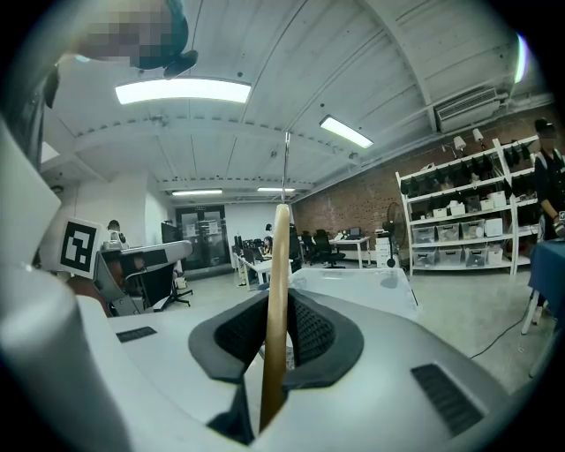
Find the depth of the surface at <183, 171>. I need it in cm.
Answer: 254.0 cm
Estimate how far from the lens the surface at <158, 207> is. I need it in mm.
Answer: 2679 mm
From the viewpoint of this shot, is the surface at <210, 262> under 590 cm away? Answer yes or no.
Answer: yes
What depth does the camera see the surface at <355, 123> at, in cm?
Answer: 182.1 cm
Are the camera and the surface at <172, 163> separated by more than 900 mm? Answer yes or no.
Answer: yes
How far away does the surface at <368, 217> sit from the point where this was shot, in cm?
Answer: 320.3 cm
